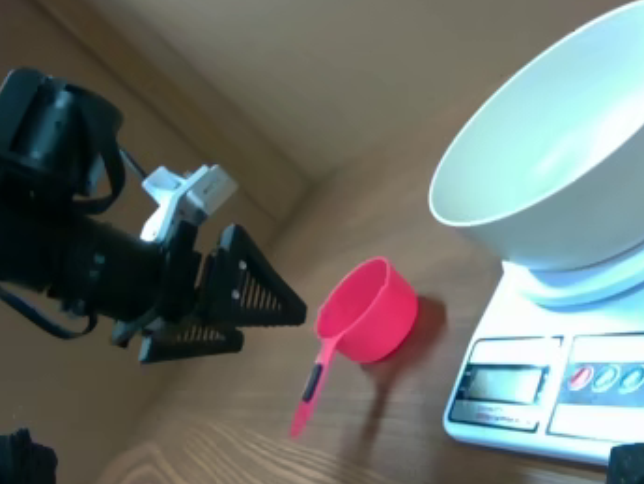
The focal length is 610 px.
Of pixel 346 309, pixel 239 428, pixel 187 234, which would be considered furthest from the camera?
pixel 239 428

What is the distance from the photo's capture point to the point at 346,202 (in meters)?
0.893

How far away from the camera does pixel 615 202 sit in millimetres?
269

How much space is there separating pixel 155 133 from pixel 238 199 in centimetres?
18.2

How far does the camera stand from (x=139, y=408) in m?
0.958

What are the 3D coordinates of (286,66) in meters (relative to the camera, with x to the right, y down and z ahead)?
(-0.055, -0.275, 0.954)

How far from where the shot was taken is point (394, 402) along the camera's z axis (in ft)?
1.452

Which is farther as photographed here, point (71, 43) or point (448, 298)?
point (71, 43)

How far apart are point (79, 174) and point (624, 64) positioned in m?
0.332

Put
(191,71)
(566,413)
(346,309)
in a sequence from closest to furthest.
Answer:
(566,413), (346,309), (191,71)

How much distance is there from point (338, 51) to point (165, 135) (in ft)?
1.214

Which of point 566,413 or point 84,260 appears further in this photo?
point 84,260

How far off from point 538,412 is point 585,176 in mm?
123

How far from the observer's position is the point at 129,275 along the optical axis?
35.8 centimetres

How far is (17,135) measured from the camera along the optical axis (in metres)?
0.350

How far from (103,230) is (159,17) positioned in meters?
0.779

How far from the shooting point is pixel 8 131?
1.136ft

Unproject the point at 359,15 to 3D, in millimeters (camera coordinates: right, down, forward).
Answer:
(49, -296, 793)

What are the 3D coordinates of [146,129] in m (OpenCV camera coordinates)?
(-0.303, -0.194, 1.053)

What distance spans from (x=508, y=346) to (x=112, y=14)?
96.4cm

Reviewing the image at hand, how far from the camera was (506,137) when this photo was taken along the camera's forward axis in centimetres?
40.3

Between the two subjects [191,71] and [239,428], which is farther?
[191,71]

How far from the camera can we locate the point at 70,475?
90.2 cm
